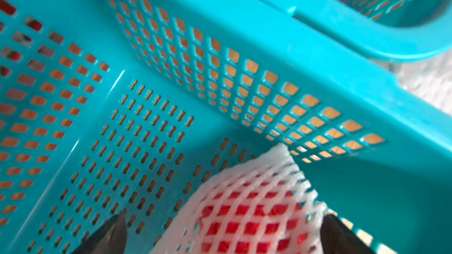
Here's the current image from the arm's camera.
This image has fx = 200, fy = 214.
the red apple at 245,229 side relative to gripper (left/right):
right
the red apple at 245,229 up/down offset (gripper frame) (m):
down by 0.018
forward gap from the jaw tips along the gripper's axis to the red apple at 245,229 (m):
0.010
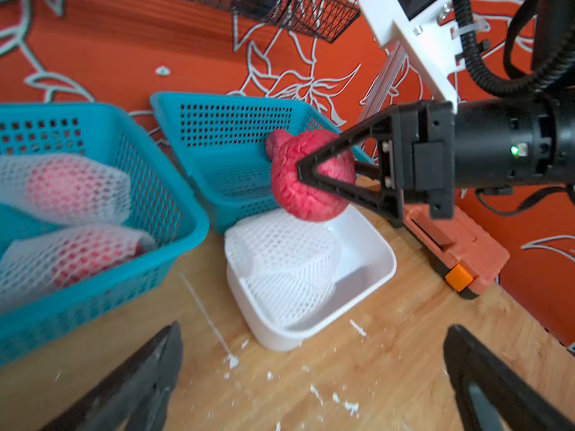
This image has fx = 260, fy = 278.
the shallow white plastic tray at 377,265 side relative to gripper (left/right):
right
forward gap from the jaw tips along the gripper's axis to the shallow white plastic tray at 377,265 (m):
0.269
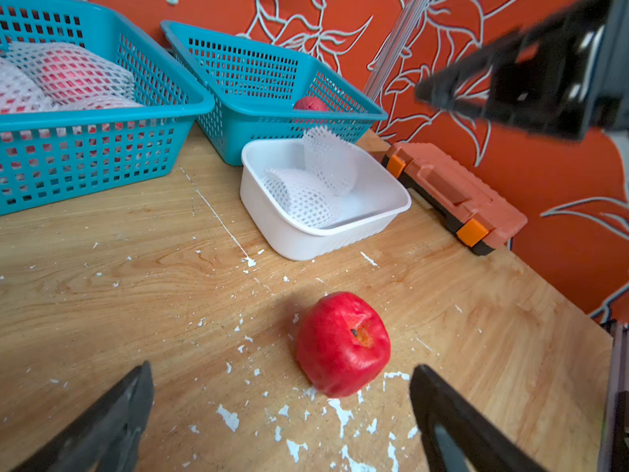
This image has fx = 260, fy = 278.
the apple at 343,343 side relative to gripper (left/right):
right
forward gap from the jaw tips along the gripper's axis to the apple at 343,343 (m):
0.075
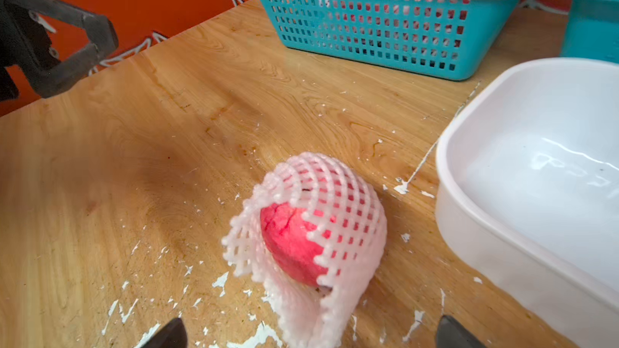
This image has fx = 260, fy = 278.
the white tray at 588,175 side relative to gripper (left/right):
right
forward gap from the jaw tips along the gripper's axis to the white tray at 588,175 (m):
0.117
